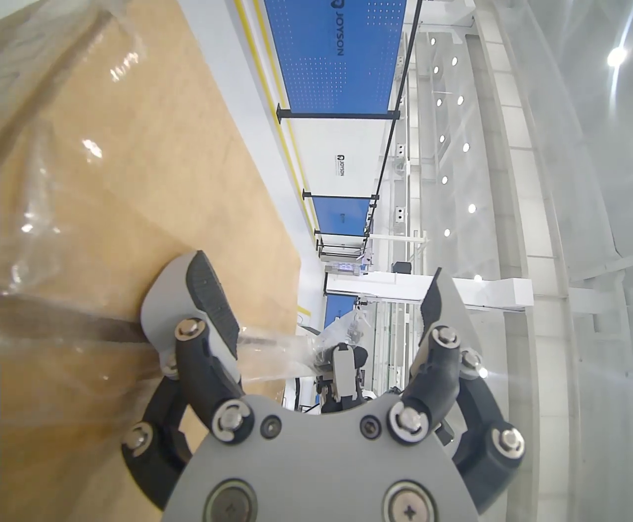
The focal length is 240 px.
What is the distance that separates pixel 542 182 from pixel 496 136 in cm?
160.4

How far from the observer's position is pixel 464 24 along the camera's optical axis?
5.760 m

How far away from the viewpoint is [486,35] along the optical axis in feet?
17.749

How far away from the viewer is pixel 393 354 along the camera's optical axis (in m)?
7.142

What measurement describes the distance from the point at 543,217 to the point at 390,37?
4867 millimetres

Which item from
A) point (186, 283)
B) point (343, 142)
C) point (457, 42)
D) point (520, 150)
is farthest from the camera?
point (457, 42)

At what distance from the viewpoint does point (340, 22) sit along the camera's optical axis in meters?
1.532

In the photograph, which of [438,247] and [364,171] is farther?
[438,247]

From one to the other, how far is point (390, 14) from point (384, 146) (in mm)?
1296

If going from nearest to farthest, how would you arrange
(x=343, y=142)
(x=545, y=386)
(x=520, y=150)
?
1. (x=343, y=142)
2. (x=545, y=386)
3. (x=520, y=150)

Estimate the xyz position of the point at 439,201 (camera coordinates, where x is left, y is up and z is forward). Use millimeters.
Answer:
(-3193, 1637, 6405)

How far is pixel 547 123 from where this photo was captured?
4.355m

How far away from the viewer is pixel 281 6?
145.7 centimetres

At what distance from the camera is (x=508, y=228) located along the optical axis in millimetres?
4995

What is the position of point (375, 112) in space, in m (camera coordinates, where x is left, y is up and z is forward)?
(-0.505, 1.418, 2.210)

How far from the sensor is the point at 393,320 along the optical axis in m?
7.318

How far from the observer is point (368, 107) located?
2156 mm

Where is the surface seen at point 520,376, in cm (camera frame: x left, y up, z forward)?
(-387.5, -227.1, 438.5)

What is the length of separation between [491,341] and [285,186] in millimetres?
5404

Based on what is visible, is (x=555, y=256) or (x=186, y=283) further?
(x=555, y=256)

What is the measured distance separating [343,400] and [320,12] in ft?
7.209

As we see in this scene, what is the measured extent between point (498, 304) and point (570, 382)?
176.2 cm

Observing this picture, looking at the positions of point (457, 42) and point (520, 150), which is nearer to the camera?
point (520, 150)
